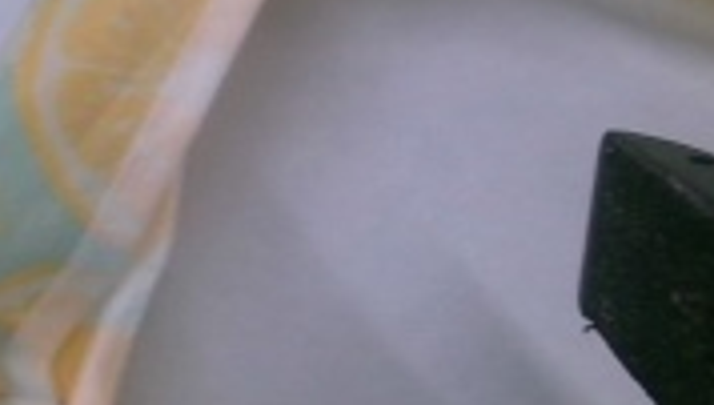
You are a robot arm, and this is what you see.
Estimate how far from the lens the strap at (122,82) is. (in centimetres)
11.5 cm
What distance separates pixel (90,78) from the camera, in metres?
0.118 m
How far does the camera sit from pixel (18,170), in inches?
4.5 in
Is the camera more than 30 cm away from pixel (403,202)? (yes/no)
no
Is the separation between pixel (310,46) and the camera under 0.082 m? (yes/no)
no
